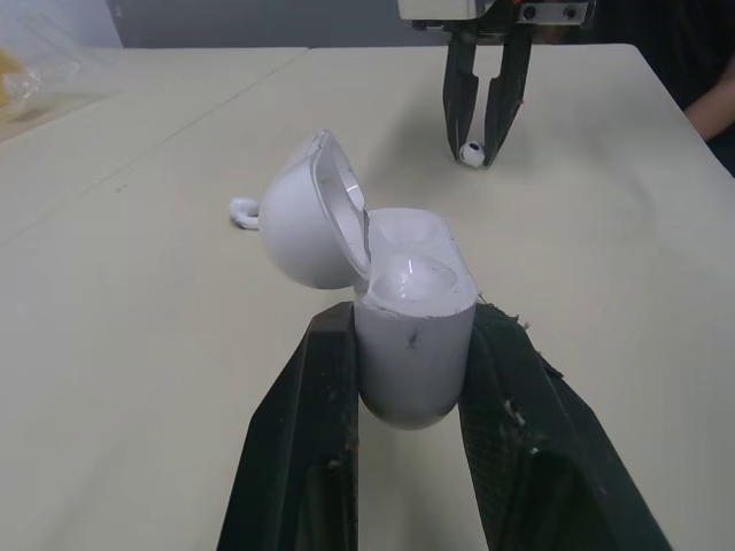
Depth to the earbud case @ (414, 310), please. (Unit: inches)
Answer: 3 in
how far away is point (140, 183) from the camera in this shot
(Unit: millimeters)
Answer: 316 mm
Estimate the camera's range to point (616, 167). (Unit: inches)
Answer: 11 in
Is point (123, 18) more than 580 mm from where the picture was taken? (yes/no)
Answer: Yes
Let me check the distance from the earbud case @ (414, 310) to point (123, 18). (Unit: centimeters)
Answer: 92 cm
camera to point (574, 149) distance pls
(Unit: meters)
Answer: 0.31 m
